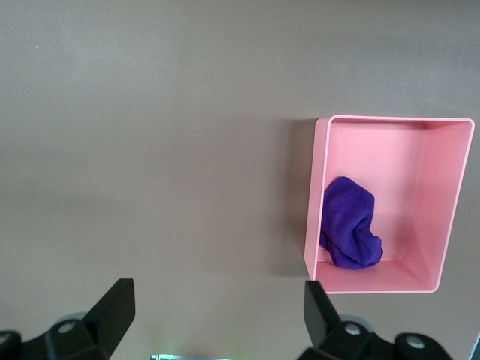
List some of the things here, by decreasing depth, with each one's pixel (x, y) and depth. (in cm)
1. pink plastic bin: [413, 169], 59.2 cm
2. purple cloth: [346, 233], 56.8 cm

